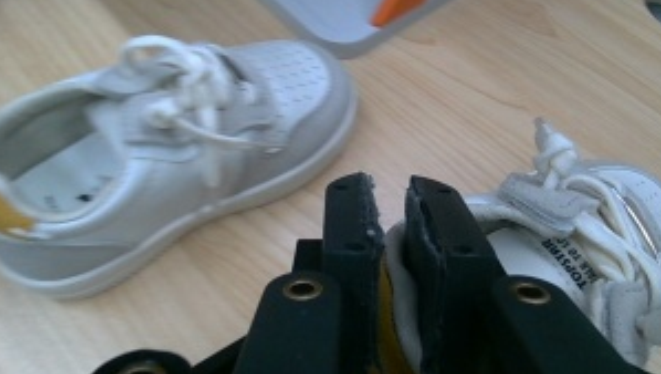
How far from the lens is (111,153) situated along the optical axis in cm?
19.8

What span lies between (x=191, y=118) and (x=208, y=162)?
0.056 feet

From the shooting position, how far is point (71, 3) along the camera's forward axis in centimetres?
27.5

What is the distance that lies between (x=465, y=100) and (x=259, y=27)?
4.78 inches

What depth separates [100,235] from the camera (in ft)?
0.532

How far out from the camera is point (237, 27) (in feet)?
0.896

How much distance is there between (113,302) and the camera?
0.196 m

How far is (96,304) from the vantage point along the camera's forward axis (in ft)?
0.642

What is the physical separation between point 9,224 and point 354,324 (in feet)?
0.400

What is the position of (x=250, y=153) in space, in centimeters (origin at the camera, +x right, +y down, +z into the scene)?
(-3.0, -1.3, 18.5)

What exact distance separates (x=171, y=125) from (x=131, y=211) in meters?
0.032

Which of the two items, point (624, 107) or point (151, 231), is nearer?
point (151, 231)

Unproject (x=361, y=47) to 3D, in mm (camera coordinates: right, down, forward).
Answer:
(17, -75, 262)

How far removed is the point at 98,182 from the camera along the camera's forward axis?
0.642ft

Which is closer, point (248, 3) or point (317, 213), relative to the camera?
point (317, 213)

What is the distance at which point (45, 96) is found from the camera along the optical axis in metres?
0.174

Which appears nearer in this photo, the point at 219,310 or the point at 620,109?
the point at 219,310
